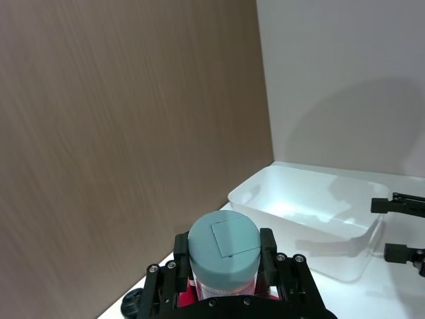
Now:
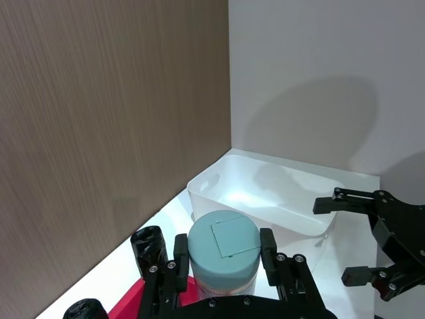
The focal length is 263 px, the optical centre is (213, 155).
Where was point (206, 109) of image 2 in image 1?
[245, 124]
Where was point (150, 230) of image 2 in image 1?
hidden
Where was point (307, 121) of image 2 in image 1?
[350, 128]
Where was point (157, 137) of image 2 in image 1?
[199, 152]
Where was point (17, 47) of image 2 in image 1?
[84, 84]
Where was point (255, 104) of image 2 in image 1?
[295, 115]
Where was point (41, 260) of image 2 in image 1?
[104, 261]
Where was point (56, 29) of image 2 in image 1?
[112, 67]
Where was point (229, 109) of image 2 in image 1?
[269, 122]
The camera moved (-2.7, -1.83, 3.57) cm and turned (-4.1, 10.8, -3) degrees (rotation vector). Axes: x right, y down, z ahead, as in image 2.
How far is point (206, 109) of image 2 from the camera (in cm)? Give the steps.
Match in image 1: (245, 124)
Lens distortion: small
With the camera's turn undone = (245, 124) rotated by (4.1, -10.8, 3) degrees = (197, 105)
Disparity in x = 197 − 206 = -9 px, too small to triangulate
Depth by eye ≈ 80.0 cm
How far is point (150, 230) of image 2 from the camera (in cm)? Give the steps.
Match in image 1: hidden, so can't triangulate
Depth by eye ≈ 38.5 cm
